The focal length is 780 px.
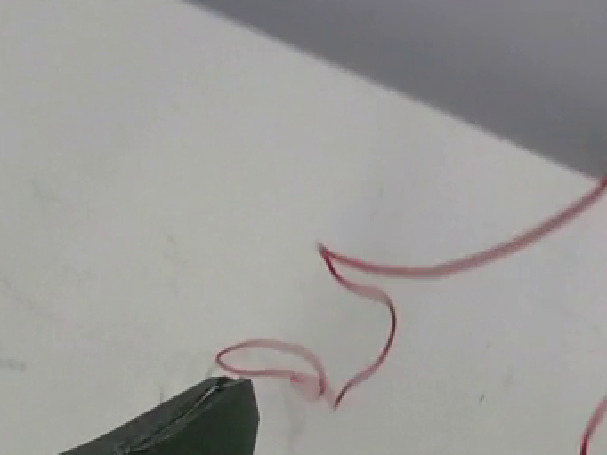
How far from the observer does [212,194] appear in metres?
0.475

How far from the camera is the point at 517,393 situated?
437mm

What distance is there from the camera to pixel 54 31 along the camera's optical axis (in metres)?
0.522

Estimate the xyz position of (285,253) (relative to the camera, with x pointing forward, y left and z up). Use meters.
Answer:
(0.461, 0.009, -0.016)

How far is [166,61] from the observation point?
0.530 meters

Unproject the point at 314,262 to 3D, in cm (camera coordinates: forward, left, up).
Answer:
(46.1, -0.8, -2.1)

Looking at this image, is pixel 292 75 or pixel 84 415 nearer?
pixel 84 415

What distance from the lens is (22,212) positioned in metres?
0.439

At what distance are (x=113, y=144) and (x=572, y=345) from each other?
30.0cm

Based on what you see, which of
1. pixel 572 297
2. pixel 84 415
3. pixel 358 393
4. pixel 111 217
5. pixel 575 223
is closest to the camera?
pixel 84 415

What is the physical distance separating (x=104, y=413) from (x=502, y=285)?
24.7 centimetres

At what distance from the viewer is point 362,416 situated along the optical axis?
408 mm

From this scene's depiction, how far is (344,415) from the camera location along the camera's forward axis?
0.405 metres

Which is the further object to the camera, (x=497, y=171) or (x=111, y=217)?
(x=497, y=171)

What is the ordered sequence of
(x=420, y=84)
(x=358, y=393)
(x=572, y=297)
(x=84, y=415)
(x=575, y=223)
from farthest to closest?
(x=420, y=84), (x=575, y=223), (x=572, y=297), (x=358, y=393), (x=84, y=415)

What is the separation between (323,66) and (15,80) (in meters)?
0.192

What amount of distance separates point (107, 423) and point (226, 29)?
29.3 centimetres

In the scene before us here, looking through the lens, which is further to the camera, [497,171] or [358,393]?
[497,171]

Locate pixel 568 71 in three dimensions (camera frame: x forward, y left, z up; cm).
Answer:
(58.3, -20.4, 12.2)

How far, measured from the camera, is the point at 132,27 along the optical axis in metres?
0.540

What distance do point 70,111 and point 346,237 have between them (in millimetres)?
172

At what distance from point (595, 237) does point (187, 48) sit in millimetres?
304

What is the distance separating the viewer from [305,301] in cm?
44.3
